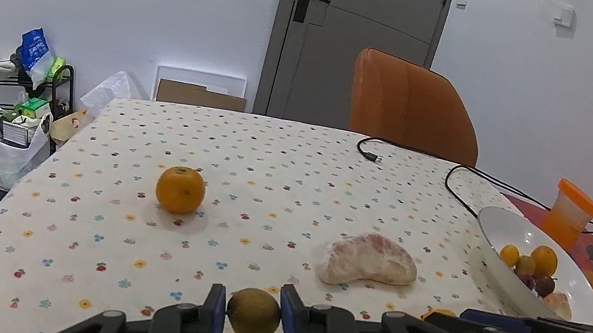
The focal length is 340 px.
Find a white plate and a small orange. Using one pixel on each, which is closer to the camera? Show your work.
White plate: at (501, 228), depth ≈ 33.4 cm
Small orange: at (180, 187), depth ≈ 24.7 cm
Compare the depths: 24.7 < 33.4
Closer: small orange
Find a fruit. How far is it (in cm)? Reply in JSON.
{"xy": [509, 254], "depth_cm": 28.7}
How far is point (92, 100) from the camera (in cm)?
138.9
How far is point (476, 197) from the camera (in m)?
0.46
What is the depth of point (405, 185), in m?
0.42
